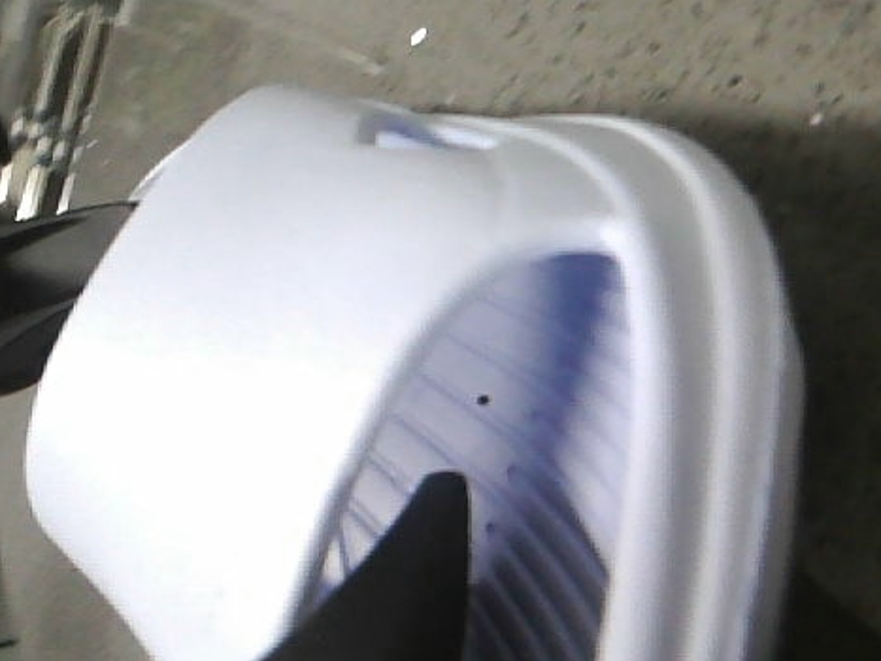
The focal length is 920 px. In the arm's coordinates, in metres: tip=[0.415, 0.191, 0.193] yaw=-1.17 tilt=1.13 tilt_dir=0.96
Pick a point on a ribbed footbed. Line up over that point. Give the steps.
Ribbed footbed: pixel (514, 403)
Spot straight below the gripper: (567, 532)
Error right in the picture: about -0.007 m
Error up in the picture: about 0.018 m
Picture right, in the arm's axes = (cos(yaw), sin(yaw)) = (cos(-1.17), sin(-1.17)) = (0.390, -0.921)
Picture up, in the arm's axes = (-sin(yaw), cos(yaw)) = (0.921, 0.390)
Move = error right * picture right + error up * picture up = -0.007 * (0.390, -0.921) + 0.018 * (0.921, 0.390) = (0.014, 0.013) m
Target = tip + move = (0.415, 0.191) + (0.014, 0.013) = (0.429, 0.204) m
Length of the move = sqrt(0.014^2 + 0.013^2) = 0.019 m
Lined up already (within 0.02 m)? 0.019 < 0.02, so yes
